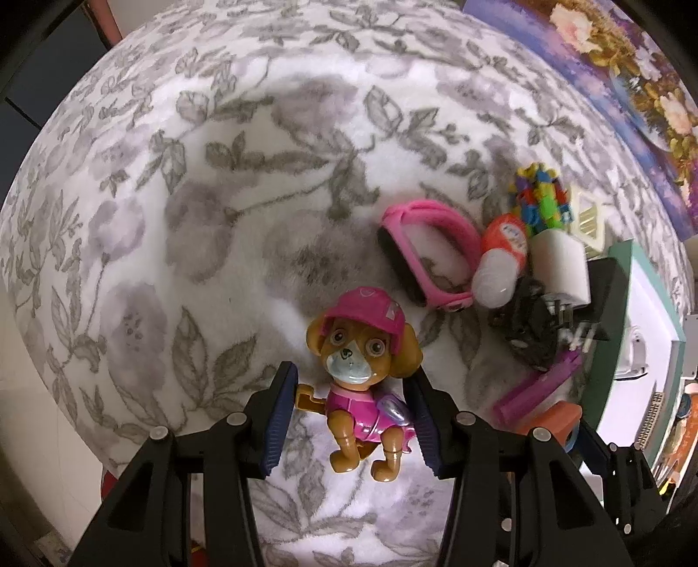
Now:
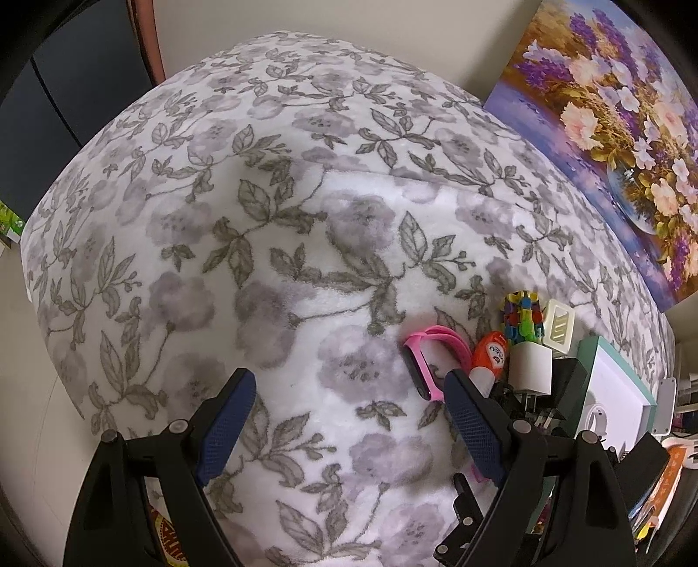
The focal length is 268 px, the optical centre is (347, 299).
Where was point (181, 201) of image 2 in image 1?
[121, 132]
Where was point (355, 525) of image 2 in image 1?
[337, 494]
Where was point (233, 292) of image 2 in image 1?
[164, 200]
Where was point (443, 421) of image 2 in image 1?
[450, 340]
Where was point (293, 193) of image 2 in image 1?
[235, 88]
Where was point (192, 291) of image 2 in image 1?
[125, 212]
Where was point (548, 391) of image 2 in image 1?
[587, 299]
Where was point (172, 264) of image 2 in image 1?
[109, 192]
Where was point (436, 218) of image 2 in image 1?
[412, 92]
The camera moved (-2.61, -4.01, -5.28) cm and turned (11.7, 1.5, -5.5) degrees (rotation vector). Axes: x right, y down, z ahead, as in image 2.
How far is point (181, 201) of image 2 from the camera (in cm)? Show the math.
In image 1: (121, 132)
Lens distortion: too large to triangulate
Depth by eye ≈ 20.9 cm
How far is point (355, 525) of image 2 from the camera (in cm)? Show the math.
In image 1: (337, 494)
Lens distortion: too large to triangulate
Depth by eye ≈ 15.1 cm
